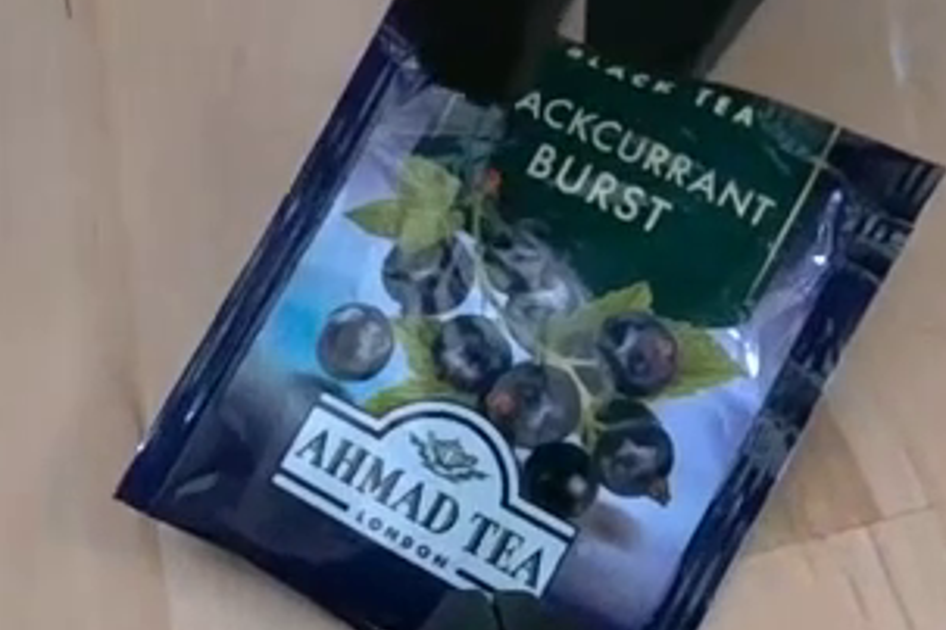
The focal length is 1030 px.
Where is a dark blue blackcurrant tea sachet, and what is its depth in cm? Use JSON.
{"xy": [497, 391], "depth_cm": 9.8}
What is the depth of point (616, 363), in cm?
9.9
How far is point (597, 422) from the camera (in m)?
0.098
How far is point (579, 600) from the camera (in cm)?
9.4
